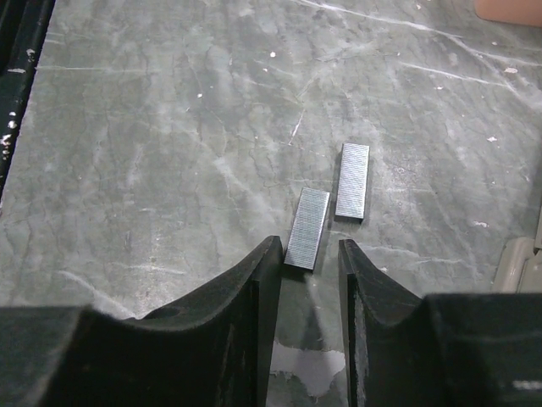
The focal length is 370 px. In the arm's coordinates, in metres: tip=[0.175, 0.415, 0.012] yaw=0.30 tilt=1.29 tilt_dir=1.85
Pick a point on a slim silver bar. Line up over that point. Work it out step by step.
Slim silver bar: pixel (306, 232)
Spot straight below the gripper: (309, 249)
Error right in the image ≈ -0.002 m
Error up in the image ≈ 0.007 m
Image right, in the arm's axes = (cos(yaw), sin(yaw)) = (cos(0.30), sin(0.30)) = (0.955, 0.296)
Image up, in the arm's axes = (-sin(yaw), cos(yaw)) = (-0.296, 0.955)
Move = error right * image right + error up * image up = -0.002 * (0.955, 0.296) + 0.007 * (-0.296, 0.955) = (-0.004, 0.006) m
New position = tip + move = (0.175, 0.415) + (-0.004, 0.006) = (0.171, 0.421) m
Distance to move = sqrt((-0.004)^2 + 0.006^2) = 0.007 m
Lined up before moving (within 0.02 m)? 0.007 < 0.02, so yes
